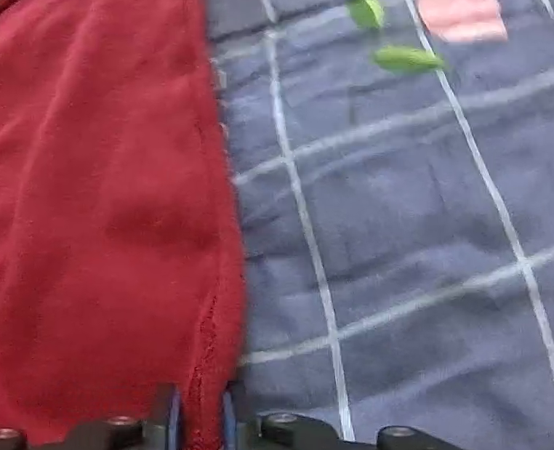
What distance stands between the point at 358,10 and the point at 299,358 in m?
0.16

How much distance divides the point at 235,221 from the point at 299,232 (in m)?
0.02

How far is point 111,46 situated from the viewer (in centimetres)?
23.9

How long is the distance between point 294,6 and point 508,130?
117 mm

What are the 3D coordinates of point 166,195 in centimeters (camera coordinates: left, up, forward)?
(4.1, 1.1, 19.5)

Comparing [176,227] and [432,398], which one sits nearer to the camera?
[432,398]

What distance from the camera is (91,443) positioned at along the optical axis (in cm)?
7.9

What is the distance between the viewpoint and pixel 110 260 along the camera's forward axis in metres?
0.19

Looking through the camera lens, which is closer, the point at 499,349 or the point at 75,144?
the point at 499,349

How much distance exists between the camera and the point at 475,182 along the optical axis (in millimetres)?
182

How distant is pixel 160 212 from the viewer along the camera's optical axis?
19.3cm

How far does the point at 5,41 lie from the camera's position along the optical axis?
268 mm

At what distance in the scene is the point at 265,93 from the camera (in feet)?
0.73

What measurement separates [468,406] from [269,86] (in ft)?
0.49

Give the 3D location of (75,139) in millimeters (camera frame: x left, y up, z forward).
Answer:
(85, 38, 216)

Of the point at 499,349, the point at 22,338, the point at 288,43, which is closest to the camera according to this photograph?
the point at 499,349

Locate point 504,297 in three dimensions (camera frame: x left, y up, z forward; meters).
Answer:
(-0.075, -0.022, 0.163)

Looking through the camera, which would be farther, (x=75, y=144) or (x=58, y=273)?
(x=75, y=144)

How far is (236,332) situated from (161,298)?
0.096 feet

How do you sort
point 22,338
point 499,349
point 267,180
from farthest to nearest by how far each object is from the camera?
point 267,180 > point 22,338 > point 499,349

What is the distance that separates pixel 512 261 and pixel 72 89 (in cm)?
19.8

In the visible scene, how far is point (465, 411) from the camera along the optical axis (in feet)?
0.51

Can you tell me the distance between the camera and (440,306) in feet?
0.56
